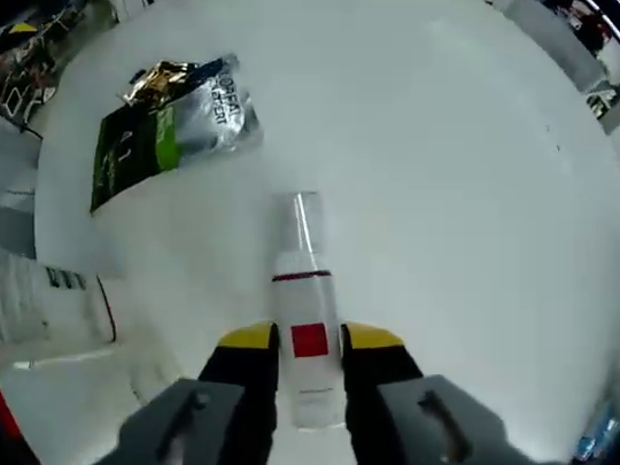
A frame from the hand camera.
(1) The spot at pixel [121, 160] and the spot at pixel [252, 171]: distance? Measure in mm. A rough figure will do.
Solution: My estimate is 119 mm.
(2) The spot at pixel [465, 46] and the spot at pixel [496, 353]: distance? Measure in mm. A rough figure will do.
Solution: My estimate is 362 mm.
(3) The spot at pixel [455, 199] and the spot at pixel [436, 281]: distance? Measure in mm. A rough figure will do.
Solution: My estimate is 60 mm.
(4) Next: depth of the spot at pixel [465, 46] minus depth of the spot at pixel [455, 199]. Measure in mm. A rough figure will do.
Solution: The gap is 58 mm.
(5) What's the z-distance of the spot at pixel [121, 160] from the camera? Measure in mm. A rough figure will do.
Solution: Maybe 145 mm.
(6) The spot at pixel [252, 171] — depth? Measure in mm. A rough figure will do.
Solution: About 146 mm.
